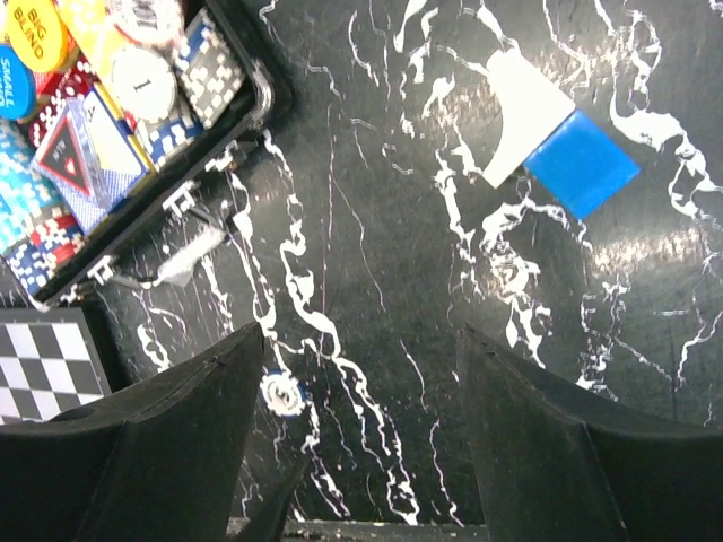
point (321, 320) vs point (414, 130) farther = point (321, 320)
point (154, 395) observed depth = 85 millimetres
depth of point (369, 114) = 256 millimetres
camera-to-point (632, 243) distance = 226 millimetres
point (512, 478) camera distance = 93 millimetres
point (284, 341) range from camera = 330 millimetres
